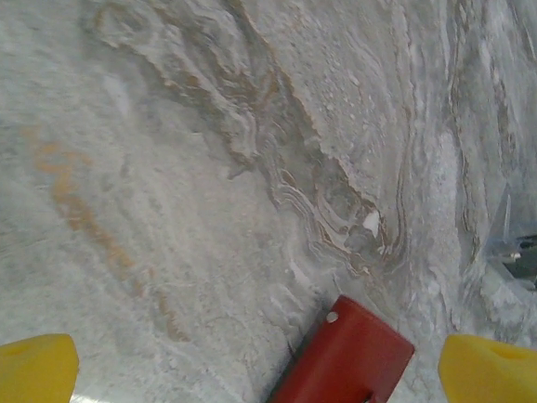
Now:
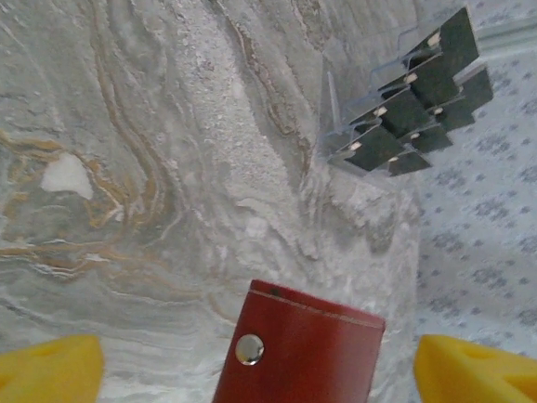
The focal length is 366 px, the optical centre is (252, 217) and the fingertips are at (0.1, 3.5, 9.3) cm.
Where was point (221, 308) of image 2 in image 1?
[400, 333]
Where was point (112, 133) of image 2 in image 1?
[394, 205]
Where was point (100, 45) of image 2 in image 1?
[405, 157]
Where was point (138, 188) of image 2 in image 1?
[393, 239]
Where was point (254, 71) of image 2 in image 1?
[464, 185]
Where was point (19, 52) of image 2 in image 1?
[378, 156]
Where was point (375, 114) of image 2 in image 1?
out of view
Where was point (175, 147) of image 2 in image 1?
[414, 221]
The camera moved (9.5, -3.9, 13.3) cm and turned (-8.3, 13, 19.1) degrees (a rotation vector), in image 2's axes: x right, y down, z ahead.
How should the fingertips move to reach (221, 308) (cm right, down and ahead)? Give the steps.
Same point in image 1: (400, 333)
Lens distortion: small
Corrected for the turn = (400, 333) rotated by (8.3, -13, -19.1) degrees = (327, 236)
Parallax in x = 327 - 221 = 106 px
Pixels from centre = 327 - 252 = 75 px
Depth = (focal length * move right - pixels from centre * move ahead) / parallax = (366 * 9.5 - 75 * 13.3) / 106 = (3477 - 997.5) / 106 = 2479.5 / 106 = 23.4 cm
Right of the camera = (x - centre x) * depth / focal length = (221 - 252) * 23.4 / 366 = -2.0 cm
Down from the camera = (y - centre y) * depth / focal length = (308 - 217) * 23.4 / 366 = 5.8 cm
Offset = (right, down, depth) - fingertips = (-2.0, 5.8, 23.4) - (0.1, 3.5, 9.3) = (-2.1, 2.3, 14.1) cm
Between the fingers? no
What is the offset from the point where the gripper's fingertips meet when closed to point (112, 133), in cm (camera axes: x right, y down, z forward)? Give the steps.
Same point in image 1: (394, 205)
Lens distortion: small
Corrected for the turn = (394, 205) rotated by (8.3, -13, -19.1) degrees = (288, 123)
Parallax in x = 288 - 112 = 176 px
Pixels from centre = 288 - 252 = 36 px
Depth = (focal length * move right - pixels from centre * move ahead) / parallax = (366 * 9.5 - 36 * 13.3) / 176 = (3477 - 478.8) / 176 = 2998.2 / 176 = 17.0 cm
Right of the camera = (x - centre x) * depth / focal length = (112 - 252) * 17.0 / 366 = -6.5 cm
Down from the camera = (y - centre y) * depth / focal length = (133 - 217) * 17.0 / 366 = -3.9 cm
Offset = (right, down, depth) - fingertips = (-6.5, -3.9, 17.0) - (0.1, 3.5, 9.3) = (-6.6, -7.4, 7.7) cm
Between the fingers? no
